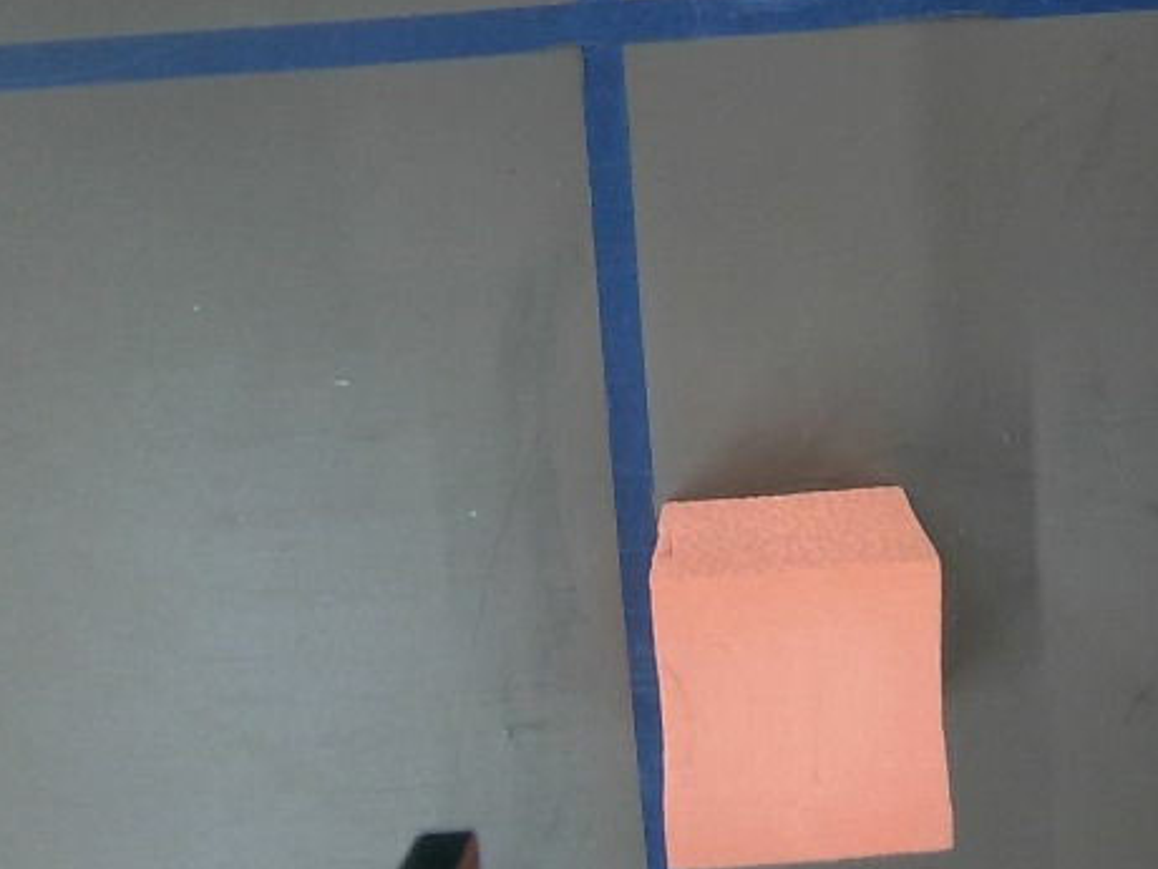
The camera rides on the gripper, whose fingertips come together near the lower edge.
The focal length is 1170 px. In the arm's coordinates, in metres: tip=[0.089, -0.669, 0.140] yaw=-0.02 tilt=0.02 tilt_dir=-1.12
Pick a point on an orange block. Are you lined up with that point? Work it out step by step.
Orange block: at (796, 603)
Going straight down, the gripper lands at: (800, 669)
Gap right in the image ≈ 0.000 m
Gap up in the image ≈ 0.014 m
Image right, in the arm's axes = (cos(yaw), sin(yaw)) = (cos(-0.02), sin(-0.02)) = (1.000, -0.020)
Image up, in the arm's axes = (-sin(yaw), cos(yaw)) = (0.020, 1.000)
Move = gap right × image right + gap up × image up = 0.000 × (1.000, -0.020) + 0.014 × (0.020, 1.000) = (0.000, 0.014) m
Goal = tip + move = (0.089, -0.669) + (0.000, 0.014) = (0.089, -0.655) m
Length of the move = √(0.000² + 0.014²) = 0.014 m
Lined up (within 0.02 m)? 0.014 < 0.02, so yes
